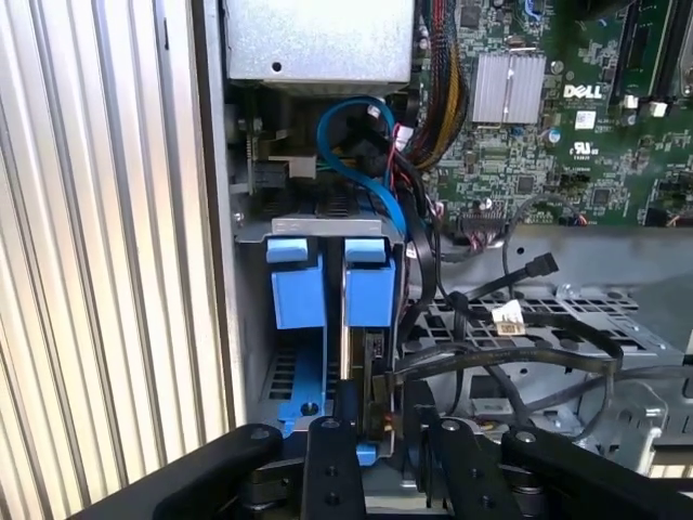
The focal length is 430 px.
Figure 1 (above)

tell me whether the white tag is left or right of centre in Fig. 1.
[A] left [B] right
[B]
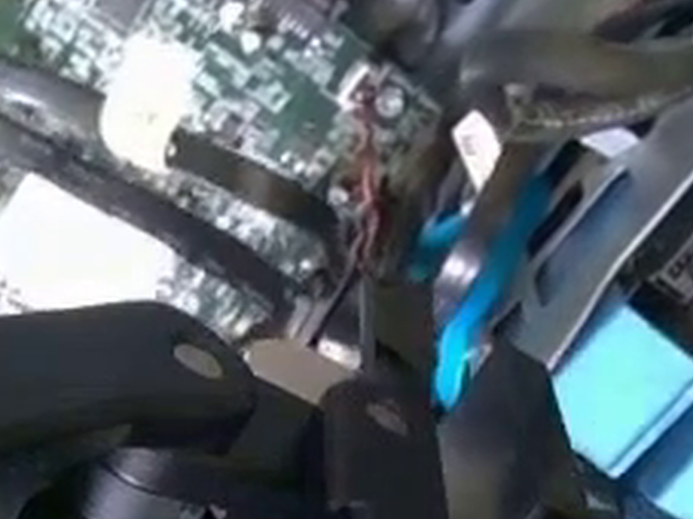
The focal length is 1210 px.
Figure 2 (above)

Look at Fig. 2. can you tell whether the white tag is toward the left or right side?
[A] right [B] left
[B]
